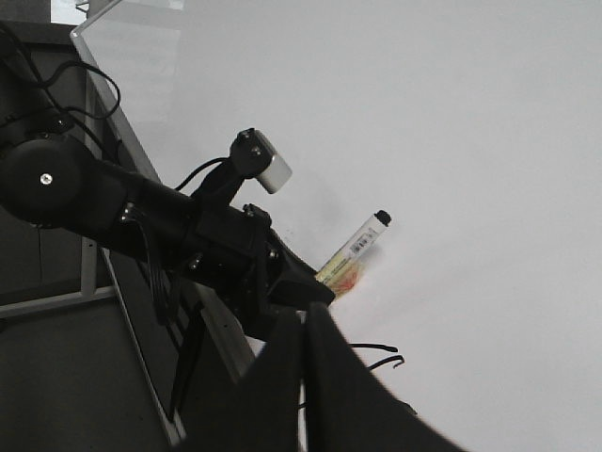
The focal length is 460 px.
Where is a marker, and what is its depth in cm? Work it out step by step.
Location: (343, 259)
Opposite edges: (322, 283), (387, 214)
Size in pixels = sqrt((387 - 322)**2 + (283 - 214)**2) = 95 px
Physical size ~ 8.2 cm
Distance from the camera = focal length * physical size / size in pixels = 460 * 8.2 / 95 = 39.7 cm
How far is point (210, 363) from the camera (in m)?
0.579
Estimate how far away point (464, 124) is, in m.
0.435
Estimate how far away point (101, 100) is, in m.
0.687
